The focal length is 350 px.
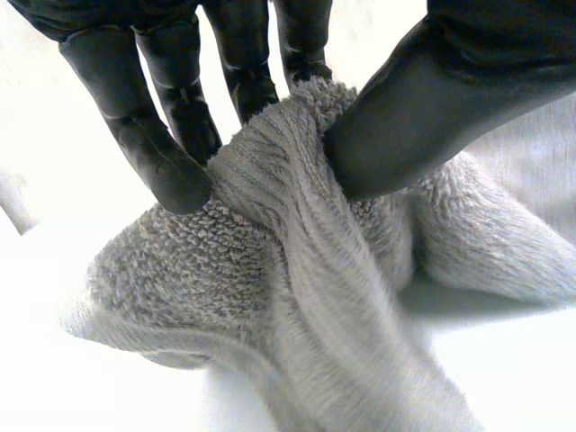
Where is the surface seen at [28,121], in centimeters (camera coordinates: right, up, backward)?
(-40.8, 15.4, -54.8)

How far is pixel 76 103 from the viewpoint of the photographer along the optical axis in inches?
21.94

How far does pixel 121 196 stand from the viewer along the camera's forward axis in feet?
2.05

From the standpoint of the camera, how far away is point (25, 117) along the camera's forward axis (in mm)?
545

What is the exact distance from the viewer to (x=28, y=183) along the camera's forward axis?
57.9 cm

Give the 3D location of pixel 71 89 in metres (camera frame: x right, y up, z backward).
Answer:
(-0.341, 0.203, -0.549)

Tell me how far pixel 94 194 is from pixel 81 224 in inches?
3.16

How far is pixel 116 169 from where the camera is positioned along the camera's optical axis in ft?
2.00

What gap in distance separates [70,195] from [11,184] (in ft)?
0.28

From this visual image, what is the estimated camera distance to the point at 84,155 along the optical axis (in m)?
0.59

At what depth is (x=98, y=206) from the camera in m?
0.62

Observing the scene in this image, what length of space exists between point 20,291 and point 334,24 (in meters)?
0.62

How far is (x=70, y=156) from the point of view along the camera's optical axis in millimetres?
582

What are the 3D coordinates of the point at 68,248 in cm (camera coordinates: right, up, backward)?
(-29.9, -4.1, -47.7)

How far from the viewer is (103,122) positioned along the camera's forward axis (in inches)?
22.76

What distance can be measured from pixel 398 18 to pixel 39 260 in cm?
71.4

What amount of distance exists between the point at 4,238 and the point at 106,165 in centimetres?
18.8

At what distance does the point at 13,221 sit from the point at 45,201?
2.46 inches
